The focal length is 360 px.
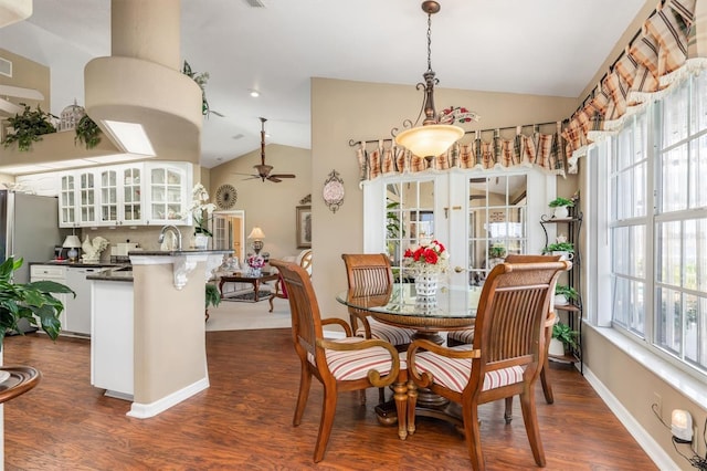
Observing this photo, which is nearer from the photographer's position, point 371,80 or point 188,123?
point 188,123

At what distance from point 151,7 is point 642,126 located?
3.49 meters

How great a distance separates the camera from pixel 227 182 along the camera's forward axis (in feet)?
30.3

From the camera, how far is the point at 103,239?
17.5 feet

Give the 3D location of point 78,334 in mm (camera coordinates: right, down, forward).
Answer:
(-3345, 1205, 4375)

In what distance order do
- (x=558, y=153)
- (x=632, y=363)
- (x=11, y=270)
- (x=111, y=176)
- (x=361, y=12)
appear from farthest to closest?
(x=111, y=176) → (x=558, y=153) → (x=361, y=12) → (x=632, y=363) → (x=11, y=270)

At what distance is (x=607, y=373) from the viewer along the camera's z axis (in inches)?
102

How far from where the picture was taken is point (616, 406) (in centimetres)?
236

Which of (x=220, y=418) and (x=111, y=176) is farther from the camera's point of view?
(x=111, y=176)

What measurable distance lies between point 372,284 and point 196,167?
3975mm

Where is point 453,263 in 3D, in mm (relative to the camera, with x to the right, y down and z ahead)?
(1072, 302, 3852)

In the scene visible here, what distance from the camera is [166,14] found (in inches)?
104

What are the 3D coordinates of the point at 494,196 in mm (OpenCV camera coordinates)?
(1481, -412, 3775)

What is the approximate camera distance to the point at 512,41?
279 centimetres

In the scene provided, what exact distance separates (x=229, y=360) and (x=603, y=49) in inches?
161

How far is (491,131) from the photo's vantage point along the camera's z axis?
3.73 m

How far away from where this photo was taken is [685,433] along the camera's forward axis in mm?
1562

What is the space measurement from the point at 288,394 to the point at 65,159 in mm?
4218

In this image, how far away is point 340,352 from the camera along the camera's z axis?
2.18 meters

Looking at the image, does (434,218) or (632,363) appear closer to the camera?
(632,363)

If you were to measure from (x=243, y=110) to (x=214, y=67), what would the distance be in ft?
5.24

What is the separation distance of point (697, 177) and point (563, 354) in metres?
1.97

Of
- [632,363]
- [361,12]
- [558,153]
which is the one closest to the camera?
[632,363]
